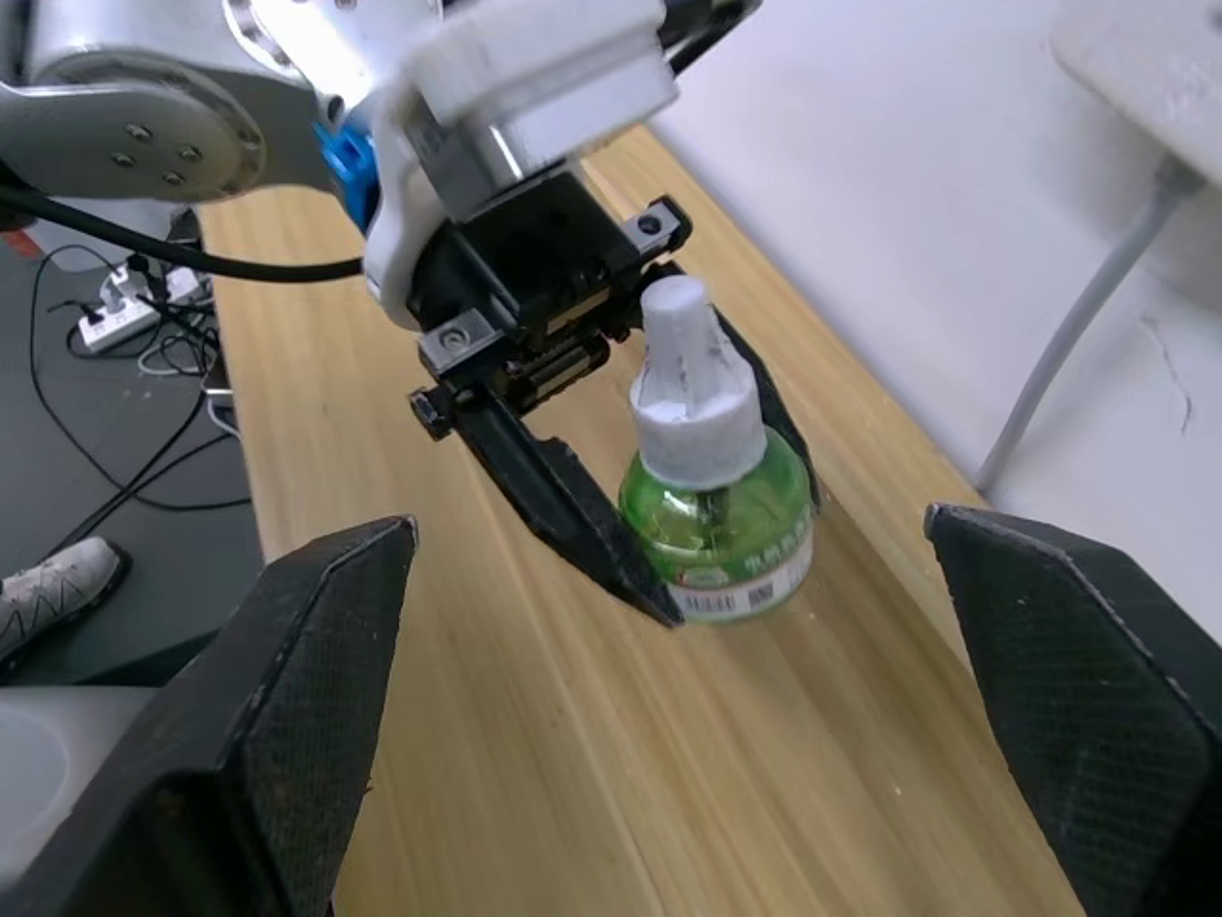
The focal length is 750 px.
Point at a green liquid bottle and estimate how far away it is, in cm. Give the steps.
Pixel: (715, 491)
Opposite edges: (645, 365), (776, 604)
Span in the image = sqrt((776 - 645)^2 + (604 - 365)^2) = 273 px
Actual span ≈ 6.3 cm
Depth = focal length * actual span / span in the image = 750 * 6.3 / 273 = 17.3 cm
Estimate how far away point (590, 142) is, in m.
0.123
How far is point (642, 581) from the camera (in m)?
0.165
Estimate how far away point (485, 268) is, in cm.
16.3
